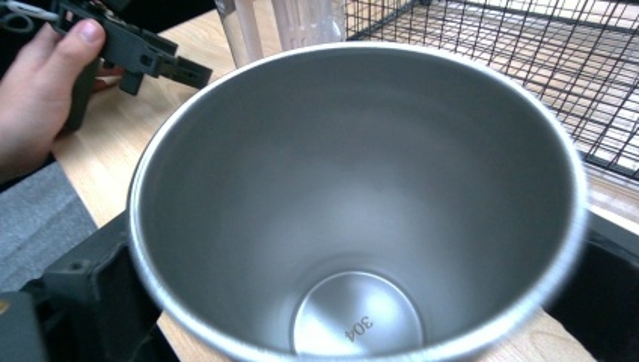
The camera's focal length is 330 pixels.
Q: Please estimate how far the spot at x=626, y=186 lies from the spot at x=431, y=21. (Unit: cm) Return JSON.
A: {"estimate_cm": 27.9}
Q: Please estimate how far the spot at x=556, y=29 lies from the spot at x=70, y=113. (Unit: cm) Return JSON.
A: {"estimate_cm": 51.3}
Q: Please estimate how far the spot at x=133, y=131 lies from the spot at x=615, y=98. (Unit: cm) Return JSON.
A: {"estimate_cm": 43.5}
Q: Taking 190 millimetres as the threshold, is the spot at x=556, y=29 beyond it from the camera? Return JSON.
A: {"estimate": true}
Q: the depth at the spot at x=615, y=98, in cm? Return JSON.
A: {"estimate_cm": 26.9}
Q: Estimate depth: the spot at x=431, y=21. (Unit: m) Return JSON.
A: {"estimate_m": 0.398}
